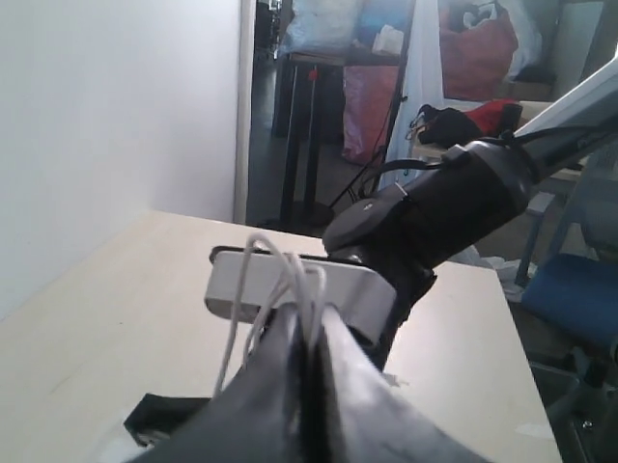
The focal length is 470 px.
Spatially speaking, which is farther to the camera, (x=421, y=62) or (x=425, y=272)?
(x=421, y=62)

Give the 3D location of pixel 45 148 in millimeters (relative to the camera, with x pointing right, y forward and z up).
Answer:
(-363, 666, 86)

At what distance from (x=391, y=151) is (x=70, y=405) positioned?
205.9cm

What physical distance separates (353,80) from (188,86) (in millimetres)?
2639

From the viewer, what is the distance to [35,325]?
640 mm

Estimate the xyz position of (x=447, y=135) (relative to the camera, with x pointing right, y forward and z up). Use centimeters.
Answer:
(49.7, 169.1, 26.4)

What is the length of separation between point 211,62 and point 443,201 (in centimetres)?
100.4

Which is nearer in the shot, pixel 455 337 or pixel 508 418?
pixel 508 418

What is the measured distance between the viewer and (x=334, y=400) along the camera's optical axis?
75 millimetres

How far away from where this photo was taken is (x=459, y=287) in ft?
2.717

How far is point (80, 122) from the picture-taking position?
73.3 cm

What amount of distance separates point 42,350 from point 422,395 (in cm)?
47.3

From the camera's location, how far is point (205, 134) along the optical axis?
48.34 inches

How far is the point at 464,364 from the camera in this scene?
64.8 centimetres

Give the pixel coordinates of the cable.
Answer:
[291, 275]

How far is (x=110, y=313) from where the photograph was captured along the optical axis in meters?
0.675

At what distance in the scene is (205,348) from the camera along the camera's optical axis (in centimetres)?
62.5

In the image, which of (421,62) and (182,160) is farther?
(421,62)
